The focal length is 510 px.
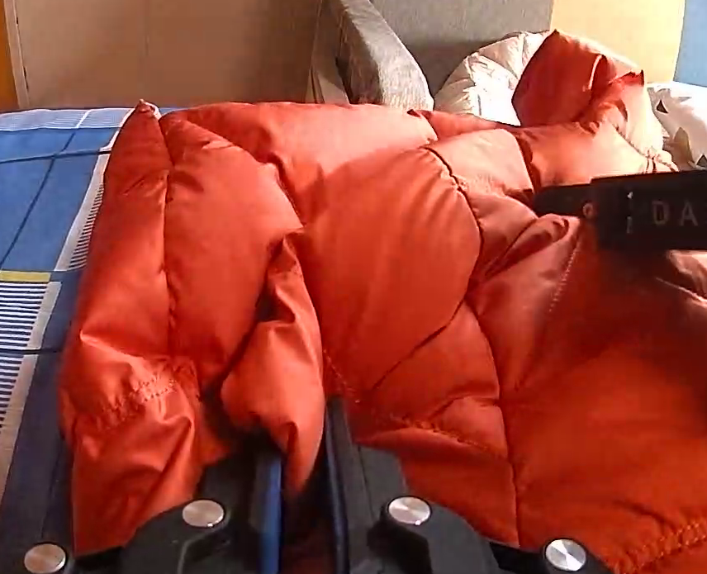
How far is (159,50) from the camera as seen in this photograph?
3.871ft

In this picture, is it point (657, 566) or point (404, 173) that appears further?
point (404, 173)

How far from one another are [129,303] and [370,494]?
63 millimetres

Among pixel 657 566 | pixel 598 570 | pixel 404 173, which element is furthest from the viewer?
pixel 404 173

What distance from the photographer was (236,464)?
0.090 m

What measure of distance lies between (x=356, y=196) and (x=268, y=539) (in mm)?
83

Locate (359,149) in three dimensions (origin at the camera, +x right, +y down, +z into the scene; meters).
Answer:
(0.002, -0.037, 0.136)

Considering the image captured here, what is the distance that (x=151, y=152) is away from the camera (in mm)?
121

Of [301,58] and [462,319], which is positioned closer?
[462,319]

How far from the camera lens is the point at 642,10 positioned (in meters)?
0.875

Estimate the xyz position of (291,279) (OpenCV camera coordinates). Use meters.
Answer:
(-0.014, -0.002, 0.111)

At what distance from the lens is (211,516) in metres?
0.072

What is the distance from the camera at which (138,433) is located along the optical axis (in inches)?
3.56

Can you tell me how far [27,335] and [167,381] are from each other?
14.3 cm

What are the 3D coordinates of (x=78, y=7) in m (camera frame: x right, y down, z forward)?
(-0.703, -0.752, 1.054)

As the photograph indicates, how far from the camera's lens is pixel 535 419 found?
108 millimetres

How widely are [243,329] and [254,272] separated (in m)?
0.013

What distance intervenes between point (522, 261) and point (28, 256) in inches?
9.24

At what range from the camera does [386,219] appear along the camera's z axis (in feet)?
0.407

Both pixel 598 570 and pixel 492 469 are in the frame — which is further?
pixel 492 469

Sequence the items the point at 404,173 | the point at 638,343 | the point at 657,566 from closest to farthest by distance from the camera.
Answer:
the point at 657,566 → the point at 638,343 → the point at 404,173

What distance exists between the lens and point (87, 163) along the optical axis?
0.956 ft
